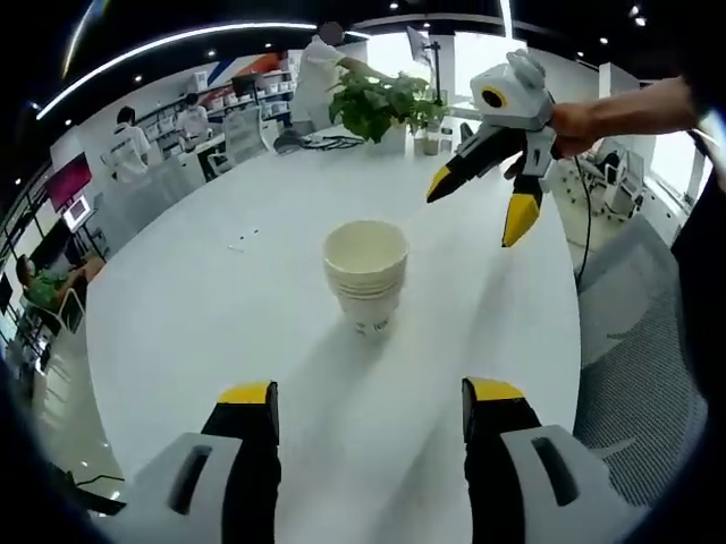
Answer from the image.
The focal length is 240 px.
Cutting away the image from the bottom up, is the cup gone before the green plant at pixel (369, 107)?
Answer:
Yes.
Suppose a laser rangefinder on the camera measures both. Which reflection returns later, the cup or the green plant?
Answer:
The green plant.
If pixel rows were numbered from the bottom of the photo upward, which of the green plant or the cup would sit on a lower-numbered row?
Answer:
The cup.
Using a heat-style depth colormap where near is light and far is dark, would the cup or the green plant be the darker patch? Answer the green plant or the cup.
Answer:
The green plant.
